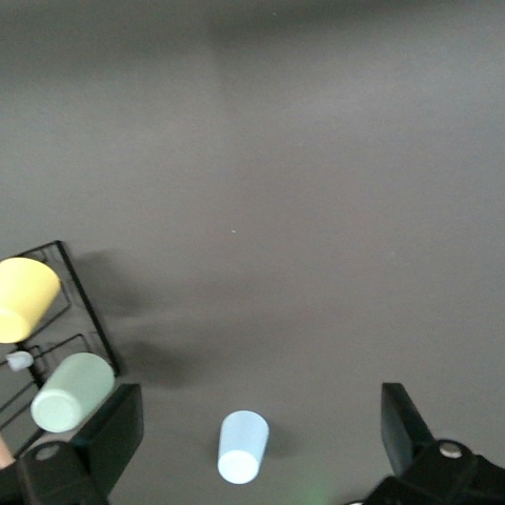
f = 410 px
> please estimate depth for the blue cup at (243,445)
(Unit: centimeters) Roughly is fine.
Looks like 59 centimeters.
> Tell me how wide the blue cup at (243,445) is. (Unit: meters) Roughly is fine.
Somewhere near 0.07 meters.
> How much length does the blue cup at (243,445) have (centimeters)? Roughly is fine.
I'd guess 11 centimeters.
